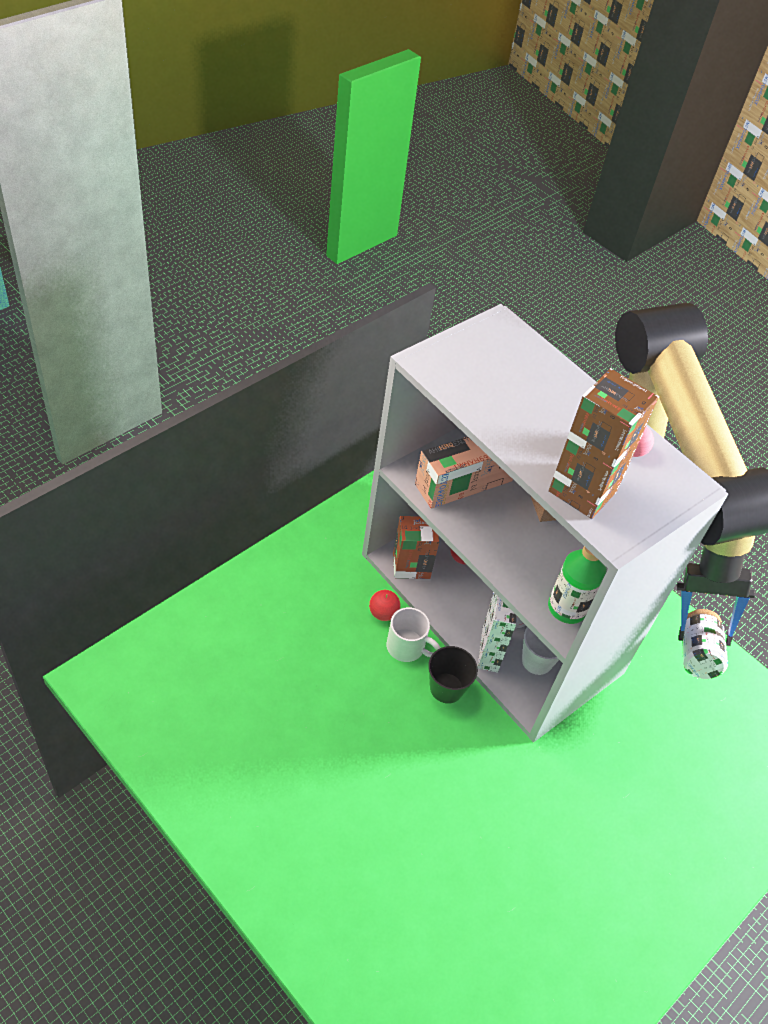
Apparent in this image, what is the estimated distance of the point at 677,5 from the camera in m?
3.385

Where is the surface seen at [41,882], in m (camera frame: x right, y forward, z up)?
(-0.799, 2.357, -0.864)

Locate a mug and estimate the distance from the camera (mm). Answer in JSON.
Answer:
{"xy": [409, 635], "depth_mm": 1931}

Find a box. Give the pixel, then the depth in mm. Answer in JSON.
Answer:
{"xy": [414, 548], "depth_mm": 1921}

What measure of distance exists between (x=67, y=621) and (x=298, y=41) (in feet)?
10.373

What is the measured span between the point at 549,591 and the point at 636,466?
11.04 inches

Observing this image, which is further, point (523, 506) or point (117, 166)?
point (117, 166)

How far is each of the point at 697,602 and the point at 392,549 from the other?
1.393 metres

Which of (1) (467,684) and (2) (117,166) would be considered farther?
(2) (117,166)

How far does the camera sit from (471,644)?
6.301ft

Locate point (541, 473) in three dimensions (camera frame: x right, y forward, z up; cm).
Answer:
(23.3, 149.8, 5.7)

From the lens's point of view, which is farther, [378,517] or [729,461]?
[378,517]

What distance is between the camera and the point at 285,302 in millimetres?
3718

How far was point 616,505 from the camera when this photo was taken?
1474 millimetres

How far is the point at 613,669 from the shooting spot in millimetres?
1840

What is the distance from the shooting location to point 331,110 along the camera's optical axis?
4566mm

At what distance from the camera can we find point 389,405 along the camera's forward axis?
1693 millimetres

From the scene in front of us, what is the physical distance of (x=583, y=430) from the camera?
4.458ft

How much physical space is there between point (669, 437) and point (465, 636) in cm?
183.0
